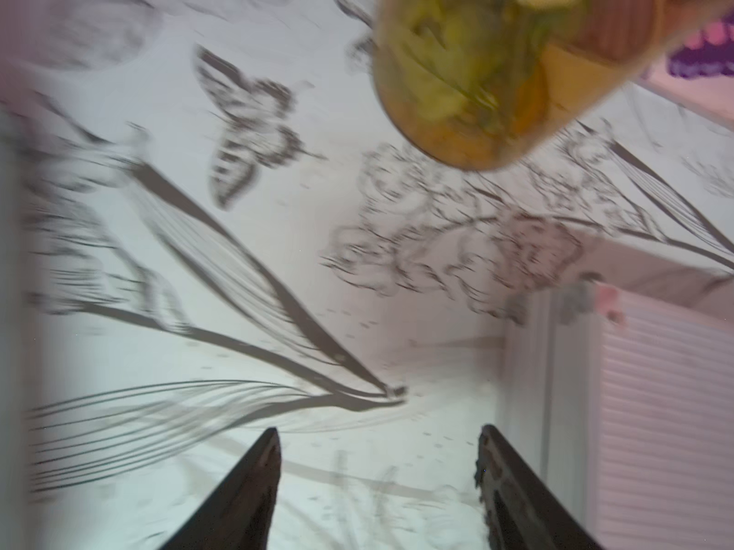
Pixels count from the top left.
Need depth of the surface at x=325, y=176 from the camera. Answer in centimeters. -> 19.4cm.
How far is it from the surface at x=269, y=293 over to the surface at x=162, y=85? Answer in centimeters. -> 13.2cm.
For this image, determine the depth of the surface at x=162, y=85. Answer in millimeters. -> 186mm.
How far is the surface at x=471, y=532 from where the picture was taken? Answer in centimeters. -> 17.3cm.
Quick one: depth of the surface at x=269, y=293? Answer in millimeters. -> 177mm.
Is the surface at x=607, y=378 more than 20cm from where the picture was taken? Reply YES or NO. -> NO.
